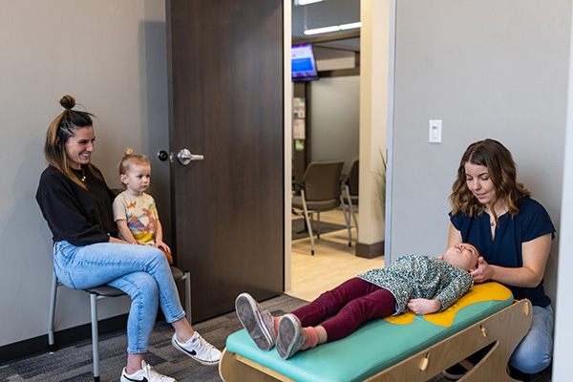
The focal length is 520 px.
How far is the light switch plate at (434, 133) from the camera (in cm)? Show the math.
Edges: (435, 119), (435, 143)
Physical size ≈ 12.1 cm
Size in pixels = 143 − 119 = 24 px
Distance from the camera = focal length × physical size ÷ size in pixels = 520 × 12.1 ÷ 24 = 262.2 cm
